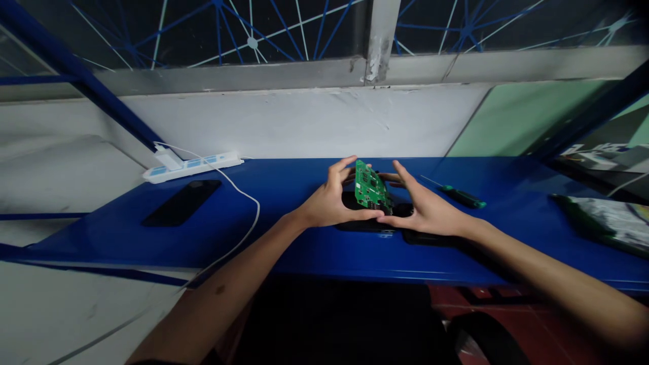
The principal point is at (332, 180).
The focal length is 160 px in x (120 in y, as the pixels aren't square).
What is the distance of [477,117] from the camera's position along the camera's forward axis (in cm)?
40.1

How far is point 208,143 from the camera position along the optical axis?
504 millimetres

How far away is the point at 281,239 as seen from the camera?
0.711 feet

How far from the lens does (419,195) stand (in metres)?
0.23

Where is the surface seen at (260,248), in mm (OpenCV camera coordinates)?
(-94, 118, 208)

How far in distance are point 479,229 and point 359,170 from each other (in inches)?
7.51

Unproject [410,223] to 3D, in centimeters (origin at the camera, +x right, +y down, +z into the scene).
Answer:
(11.2, 8.1, 22.5)

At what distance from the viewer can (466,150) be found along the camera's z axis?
0.49m

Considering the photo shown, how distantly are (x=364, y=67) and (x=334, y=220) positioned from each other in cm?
46.2

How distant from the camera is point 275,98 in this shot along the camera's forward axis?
0.38 meters

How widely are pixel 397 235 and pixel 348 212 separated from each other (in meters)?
0.12

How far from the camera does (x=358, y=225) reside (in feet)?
0.92

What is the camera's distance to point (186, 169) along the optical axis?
45.0 centimetres

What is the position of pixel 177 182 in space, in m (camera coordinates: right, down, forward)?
(-0.431, 0.008, 0.443)

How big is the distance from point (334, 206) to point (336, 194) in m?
0.02

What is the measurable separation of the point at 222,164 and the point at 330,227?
412 mm

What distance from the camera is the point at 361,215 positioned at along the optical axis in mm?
216
